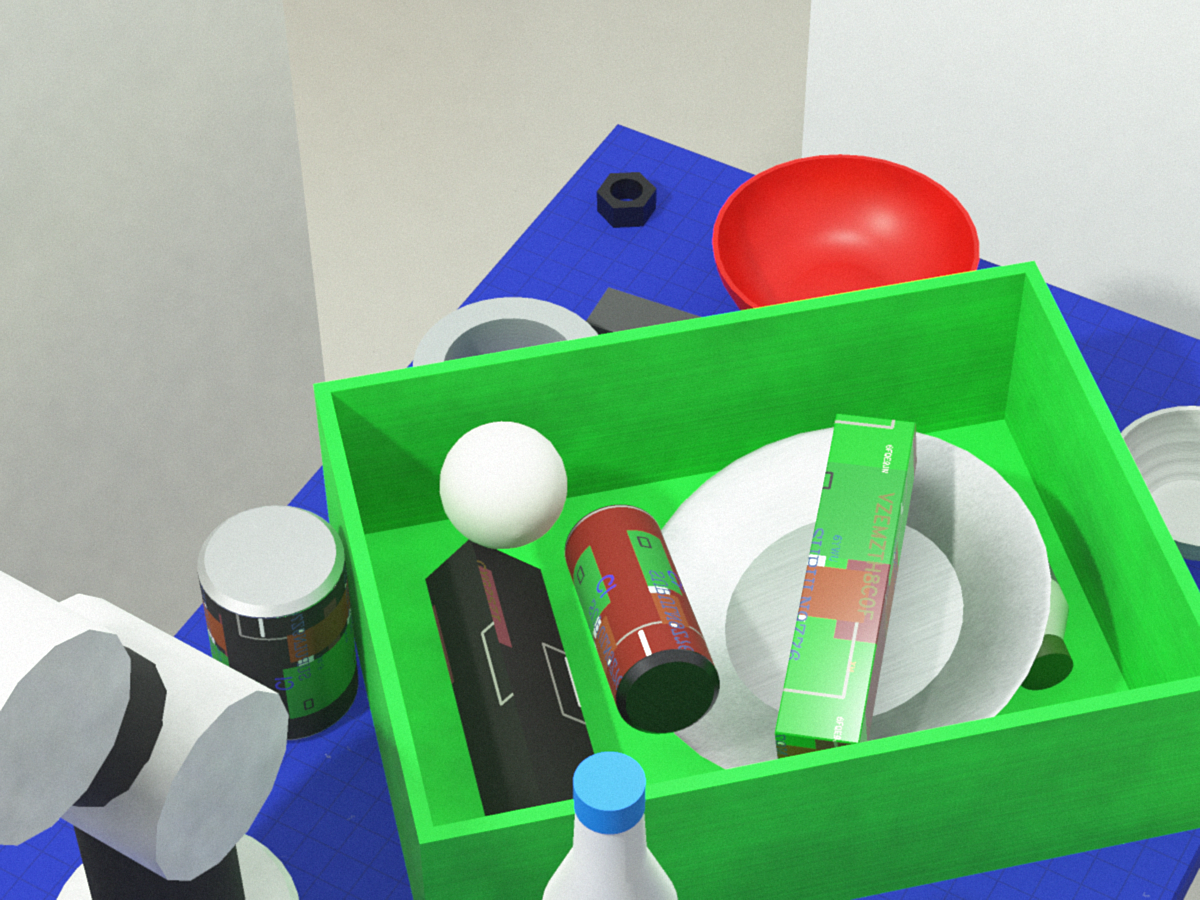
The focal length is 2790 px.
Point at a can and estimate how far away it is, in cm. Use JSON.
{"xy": [641, 620], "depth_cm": 139.0}
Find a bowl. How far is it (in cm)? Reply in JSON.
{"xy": [838, 230], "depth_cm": 170.9}
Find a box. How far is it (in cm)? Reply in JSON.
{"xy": [848, 587], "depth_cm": 141.2}
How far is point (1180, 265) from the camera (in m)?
2.05
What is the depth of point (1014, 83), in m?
2.02
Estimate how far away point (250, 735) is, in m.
1.22
